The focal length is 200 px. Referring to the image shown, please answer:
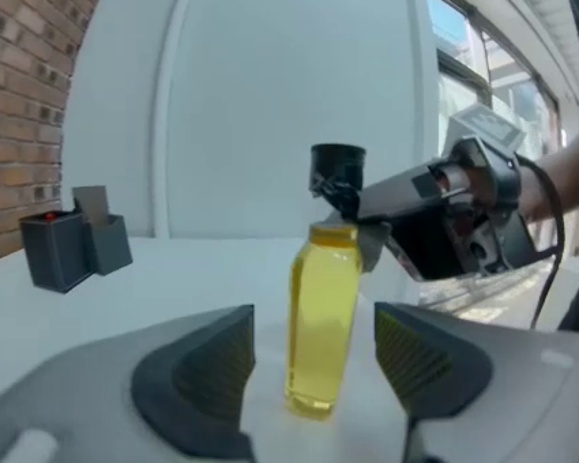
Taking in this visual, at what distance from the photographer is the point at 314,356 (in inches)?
4.68

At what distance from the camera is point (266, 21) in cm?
44.9

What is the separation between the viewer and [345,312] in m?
0.112

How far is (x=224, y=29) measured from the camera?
1.444 feet

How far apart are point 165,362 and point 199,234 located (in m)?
0.596

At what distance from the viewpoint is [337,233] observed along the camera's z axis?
111 millimetres

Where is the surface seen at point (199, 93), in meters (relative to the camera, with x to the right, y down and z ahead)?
(-0.267, -0.388, 0.490)

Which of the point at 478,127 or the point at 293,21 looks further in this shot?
the point at 293,21

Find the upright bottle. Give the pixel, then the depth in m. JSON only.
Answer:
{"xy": [324, 317], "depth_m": 0.113}

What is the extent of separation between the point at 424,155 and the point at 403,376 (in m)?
0.764

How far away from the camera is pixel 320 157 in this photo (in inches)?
3.94

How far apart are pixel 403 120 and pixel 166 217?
0.842m

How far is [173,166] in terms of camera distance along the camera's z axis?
0.534 meters

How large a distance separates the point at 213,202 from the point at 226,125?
22.4 centimetres

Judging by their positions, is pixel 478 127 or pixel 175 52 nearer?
pixel 478 127

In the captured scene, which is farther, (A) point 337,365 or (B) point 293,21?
(B) point 293,21

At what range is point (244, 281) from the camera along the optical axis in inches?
14.47

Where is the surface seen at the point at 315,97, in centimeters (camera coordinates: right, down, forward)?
(7.4, -40.9, 54.2)
